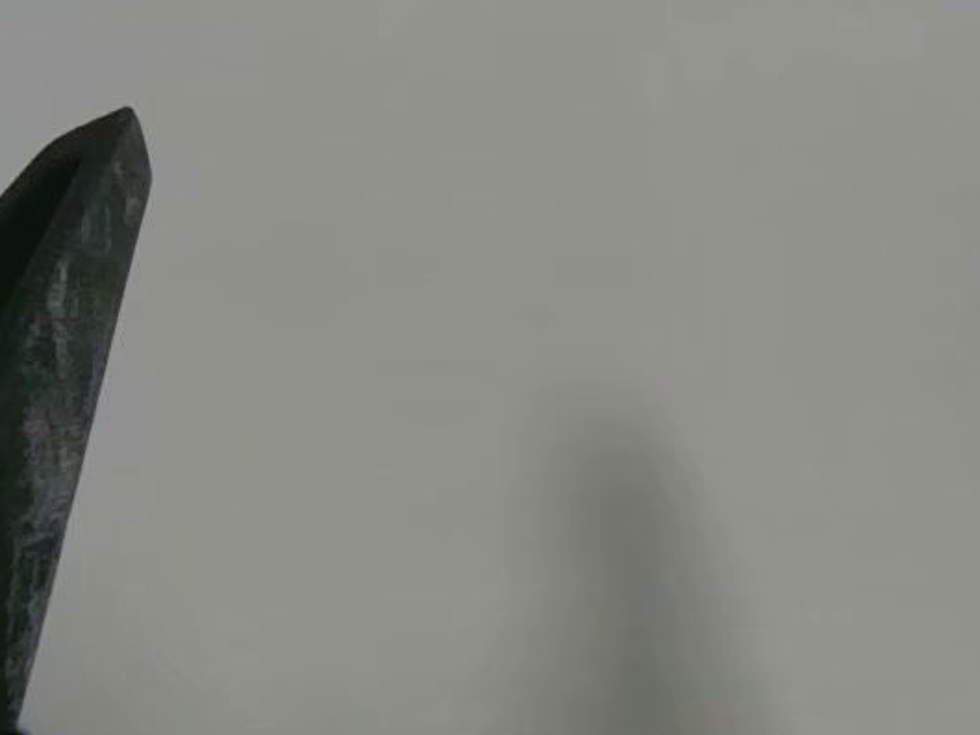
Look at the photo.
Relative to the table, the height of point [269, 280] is 0.000 metres.
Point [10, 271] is 0.104 metres above the table.
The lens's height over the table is 0.174 metres.
